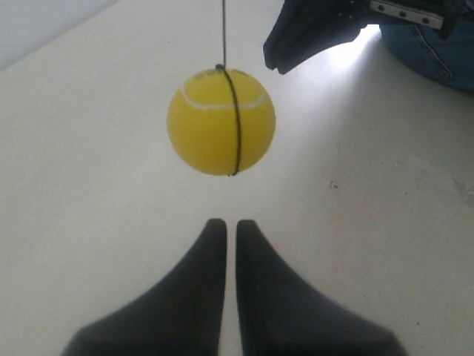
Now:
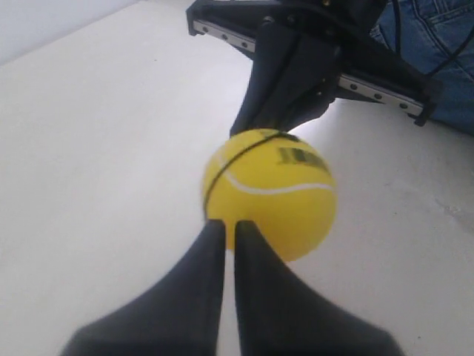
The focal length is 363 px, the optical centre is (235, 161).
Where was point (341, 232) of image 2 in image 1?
[347, 215]
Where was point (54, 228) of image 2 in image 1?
[69, 216]
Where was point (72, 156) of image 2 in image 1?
[86, 145]
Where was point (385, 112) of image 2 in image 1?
[407, 83]
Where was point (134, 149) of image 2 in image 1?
[145, 135]
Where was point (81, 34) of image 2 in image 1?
[97, 18]
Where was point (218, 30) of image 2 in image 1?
moved
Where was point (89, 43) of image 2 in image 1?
[105, 27]
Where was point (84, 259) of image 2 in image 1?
[95, 244]
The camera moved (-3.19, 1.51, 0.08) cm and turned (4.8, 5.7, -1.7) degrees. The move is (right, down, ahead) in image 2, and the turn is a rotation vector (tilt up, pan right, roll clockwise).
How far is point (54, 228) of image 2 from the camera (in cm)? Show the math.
Same point in image 1: (69, 216)
Lens distortion: small
Corrected for the turn = (69, 216) rotated by (-4.8, -5.7, 1.7) degrees = (18, 246)
Disparity in x = 18 - 54 = -36 px
Pixels from centre = 18 - 235 = -217 px
Depth = (focal length * move right - pixels from centre * move ahead) / disparity = (363 * (-3.19) - (-217) * 0.08) / (-36) = (-1157.97 - (-17.36)) / (-36) = -1140.61 / (-36) = 31.7 cm
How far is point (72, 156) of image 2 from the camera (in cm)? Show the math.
Same point in image 1: (86, 145)
Lens distortion: small
Corrected for the turn = (86, 145) rotated by (-4.8, -5.7, 1.7) degrees = (42, 170)
Disparity in x = 42 - 72 = -30 px
Pixels from centre = 42 - 235 = -193 px
Depth = (focal length * move right - pixels from centre * move ahead) / disparity = (363 * (-3.19) - (-193) * 0.08) / (-30) = (-1157.97 - (-15.44)) / (-30) = -1142.53 / (-30) = 38.1 cm
